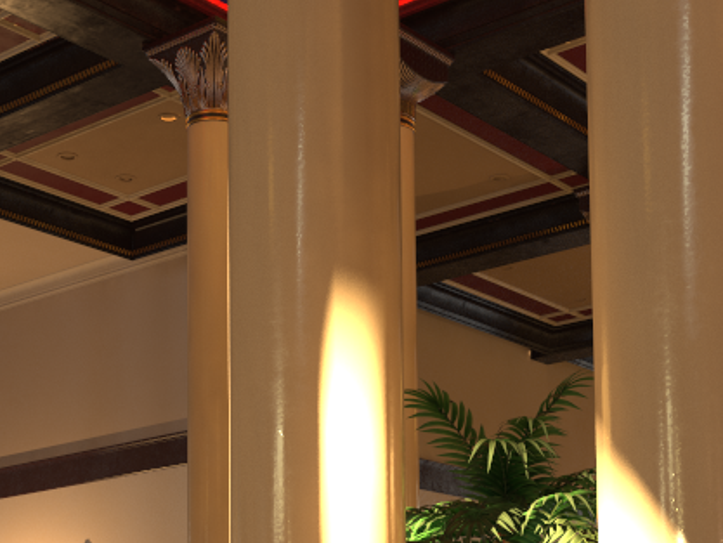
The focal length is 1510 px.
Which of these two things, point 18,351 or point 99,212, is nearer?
point 99,212

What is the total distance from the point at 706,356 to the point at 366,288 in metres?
0.80

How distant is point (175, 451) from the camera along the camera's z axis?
1486 cm

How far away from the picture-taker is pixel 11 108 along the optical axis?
11.5m

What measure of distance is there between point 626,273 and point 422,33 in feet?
28.1

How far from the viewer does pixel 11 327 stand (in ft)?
55.4

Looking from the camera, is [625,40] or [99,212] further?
[99,212]

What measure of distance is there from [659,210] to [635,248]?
0.07m

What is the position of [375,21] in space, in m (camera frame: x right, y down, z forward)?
(0.02, -0.48, 3.15)

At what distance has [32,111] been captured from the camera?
11.5 m

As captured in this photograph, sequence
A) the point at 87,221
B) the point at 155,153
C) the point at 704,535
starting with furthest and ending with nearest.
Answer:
the point at 87,221
the point at 155,153
the point at 704,535

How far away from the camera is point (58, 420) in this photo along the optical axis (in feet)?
52.7

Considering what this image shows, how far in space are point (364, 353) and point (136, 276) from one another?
13075mm

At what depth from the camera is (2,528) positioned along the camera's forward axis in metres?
16.3

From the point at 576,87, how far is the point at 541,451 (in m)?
8.83

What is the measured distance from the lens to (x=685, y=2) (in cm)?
255

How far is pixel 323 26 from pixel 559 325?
15.6 meters

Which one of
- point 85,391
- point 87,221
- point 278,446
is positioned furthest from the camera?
point 85,391

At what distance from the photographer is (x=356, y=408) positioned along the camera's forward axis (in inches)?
114

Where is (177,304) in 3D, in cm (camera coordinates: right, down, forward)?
(-184, 34, 1532)

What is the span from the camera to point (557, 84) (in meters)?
11.9

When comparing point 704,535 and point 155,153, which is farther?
point 155,153

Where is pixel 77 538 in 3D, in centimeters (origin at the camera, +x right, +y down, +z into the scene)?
(-294, 274, 1550)
